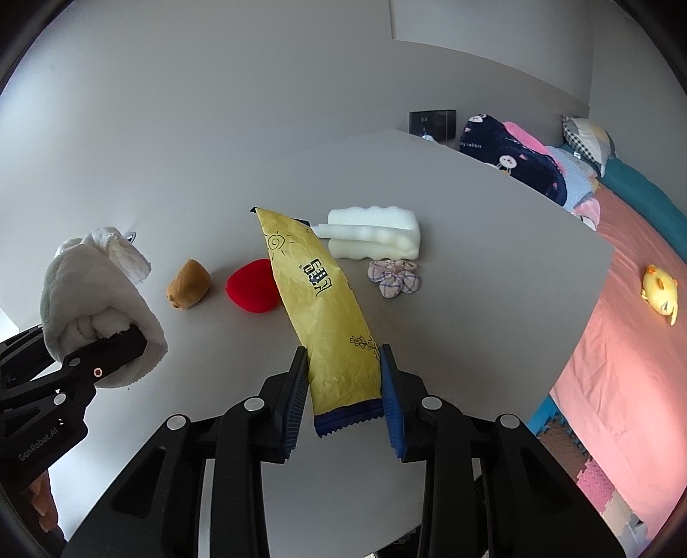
Seen from the camera, pixel <361, 370> lies at a depth of 10.2 centimeters.
The checked fabric flower at <395, 279> is at a depth of 19.6 centimeters.
Out of the red heart at <253, 288> and the long yellow snack wrapper at <326, 309>, closest to the camera is the long yellow snack wrapper.
Given pixel <503, 192> and pixel <437, 392>, the farther one from the lens is pixel <503, 192>.
Pixel <192, 339> lies at roughly 18.8 centimeters from the camera.
